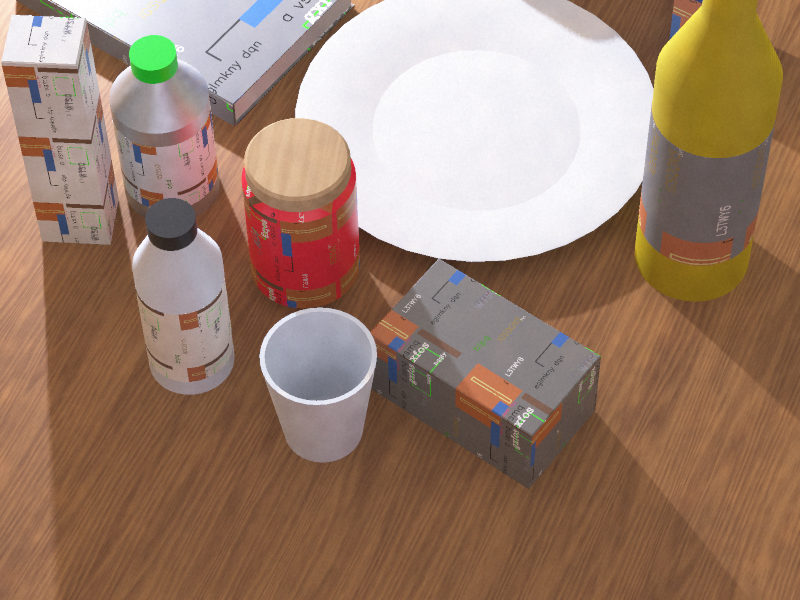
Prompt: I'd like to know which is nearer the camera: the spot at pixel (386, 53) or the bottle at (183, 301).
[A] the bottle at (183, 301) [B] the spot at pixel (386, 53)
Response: A

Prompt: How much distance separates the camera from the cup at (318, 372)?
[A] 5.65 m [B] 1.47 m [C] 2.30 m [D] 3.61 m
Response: B

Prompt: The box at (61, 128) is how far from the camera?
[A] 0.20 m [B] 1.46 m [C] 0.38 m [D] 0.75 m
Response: B

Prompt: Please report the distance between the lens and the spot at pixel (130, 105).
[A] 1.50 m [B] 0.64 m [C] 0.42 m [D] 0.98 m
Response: A

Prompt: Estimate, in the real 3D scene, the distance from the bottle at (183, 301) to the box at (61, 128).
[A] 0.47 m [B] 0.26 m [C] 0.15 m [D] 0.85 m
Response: C

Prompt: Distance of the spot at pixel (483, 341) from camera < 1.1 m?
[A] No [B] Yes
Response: A

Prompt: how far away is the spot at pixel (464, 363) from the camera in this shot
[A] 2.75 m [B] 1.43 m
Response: B

